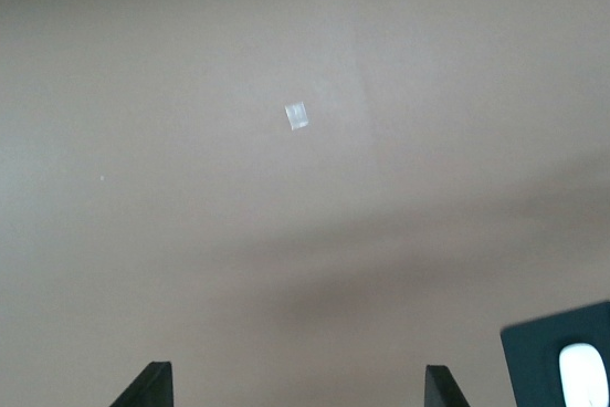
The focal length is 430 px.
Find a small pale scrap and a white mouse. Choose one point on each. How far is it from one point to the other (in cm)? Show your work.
Small pale scrap: at (295, 110), depth ≈ 56.4 cm
White mouse: at (582, 372), depth ≈ 59.9 cm
Gap in the image plane ≈ 54.0 cm
Depth gap = 59.9 - 56.4 = 3.5 cm
Straight-line distance = sqrt(gap in the image plane^2 + depth gap^2) = sqrt(54.0^2 + 3.5^2) = 54.1 cm
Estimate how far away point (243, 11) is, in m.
0.545
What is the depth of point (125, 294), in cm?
60.7
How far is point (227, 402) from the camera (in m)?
0.628
